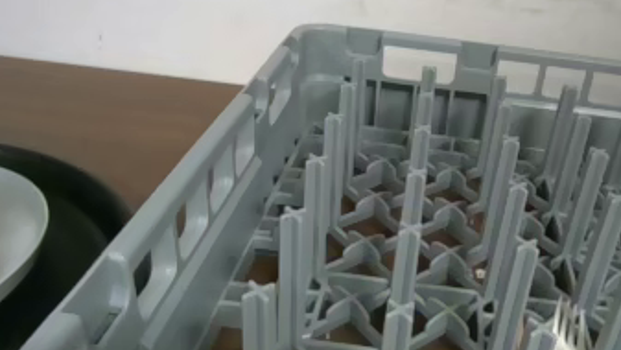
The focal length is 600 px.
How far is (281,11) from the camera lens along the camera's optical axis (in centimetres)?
60.1

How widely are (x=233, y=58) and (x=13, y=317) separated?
0.360 m

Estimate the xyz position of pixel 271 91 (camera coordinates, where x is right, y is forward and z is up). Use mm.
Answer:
(-24, 405, 55)

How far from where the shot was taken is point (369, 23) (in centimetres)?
58.6

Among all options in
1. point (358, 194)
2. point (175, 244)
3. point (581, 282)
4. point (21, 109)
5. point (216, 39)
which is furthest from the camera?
point (216, 39)

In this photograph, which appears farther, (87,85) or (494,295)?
(87,85)

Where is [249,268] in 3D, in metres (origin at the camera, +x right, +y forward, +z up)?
(-0.034, 0.366, -0.055)

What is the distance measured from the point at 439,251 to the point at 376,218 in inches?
2.27

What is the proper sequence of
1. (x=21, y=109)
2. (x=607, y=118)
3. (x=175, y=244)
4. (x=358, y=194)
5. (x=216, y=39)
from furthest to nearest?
(x=216, y=39) > (x=21, y=109) > (x=607, y=118) > (x=358, y=194) > (x=175, y=244)

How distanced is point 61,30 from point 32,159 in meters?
0.257

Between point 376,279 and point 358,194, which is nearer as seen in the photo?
point 376,279

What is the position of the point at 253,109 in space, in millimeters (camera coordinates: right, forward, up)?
(-32, 371, 39)

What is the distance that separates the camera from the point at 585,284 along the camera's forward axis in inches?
12.65

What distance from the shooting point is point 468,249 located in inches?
14.96

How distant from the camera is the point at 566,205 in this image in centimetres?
42.5

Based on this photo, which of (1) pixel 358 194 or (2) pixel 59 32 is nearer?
(1) pixel 358 194

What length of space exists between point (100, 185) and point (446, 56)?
292 millimetres

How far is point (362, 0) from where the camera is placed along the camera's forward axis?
57.7 centimetres

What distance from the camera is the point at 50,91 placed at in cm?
61.7

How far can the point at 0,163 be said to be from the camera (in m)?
0.456

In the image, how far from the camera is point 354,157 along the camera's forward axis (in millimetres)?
475

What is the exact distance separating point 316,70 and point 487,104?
145 millimetres

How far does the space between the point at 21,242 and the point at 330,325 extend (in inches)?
7.39
